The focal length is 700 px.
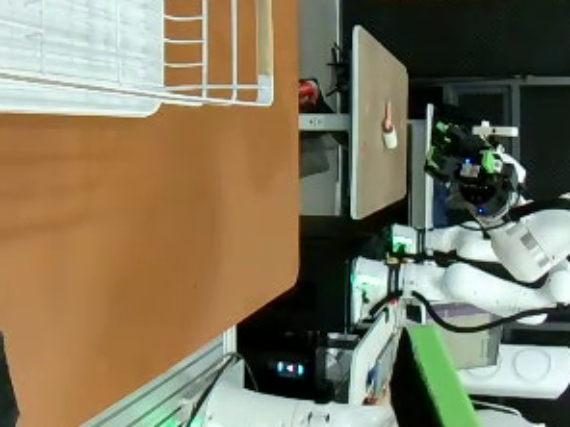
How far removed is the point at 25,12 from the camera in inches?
20.12

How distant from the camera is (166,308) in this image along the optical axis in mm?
769

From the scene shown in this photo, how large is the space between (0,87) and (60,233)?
14.2 centimetres

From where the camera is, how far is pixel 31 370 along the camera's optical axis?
1.763 ft

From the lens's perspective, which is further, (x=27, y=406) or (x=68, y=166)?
(x=68, y=166)

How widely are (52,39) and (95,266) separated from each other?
0.21 metres

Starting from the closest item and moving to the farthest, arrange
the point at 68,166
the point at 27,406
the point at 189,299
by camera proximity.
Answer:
the point at 27,406, the point at 68,166, the point at 189,299

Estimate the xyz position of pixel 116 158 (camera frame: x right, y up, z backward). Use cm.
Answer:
(-16.1, 5.2, -65.4)

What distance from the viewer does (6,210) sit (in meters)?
0.50

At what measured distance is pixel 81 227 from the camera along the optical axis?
603 mm

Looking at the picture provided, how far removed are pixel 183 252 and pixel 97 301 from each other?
0.19 m

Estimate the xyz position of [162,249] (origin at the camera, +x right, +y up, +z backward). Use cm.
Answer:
(-13.3, -4.0, -75.7)

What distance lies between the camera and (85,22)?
59.1 cm

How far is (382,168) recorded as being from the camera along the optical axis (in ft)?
7.73

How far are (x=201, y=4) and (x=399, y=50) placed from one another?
13.605 feet

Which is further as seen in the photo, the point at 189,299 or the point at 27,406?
the point at 189,299

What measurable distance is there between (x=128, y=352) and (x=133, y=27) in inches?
13.06

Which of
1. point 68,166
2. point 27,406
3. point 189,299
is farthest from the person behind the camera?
point 189,299

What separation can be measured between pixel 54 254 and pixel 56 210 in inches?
1.49

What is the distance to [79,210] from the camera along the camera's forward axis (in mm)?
601

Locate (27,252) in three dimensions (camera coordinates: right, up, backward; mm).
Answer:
(-203, -34, -530)

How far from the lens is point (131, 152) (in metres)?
0.69

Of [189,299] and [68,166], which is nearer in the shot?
[68,166]
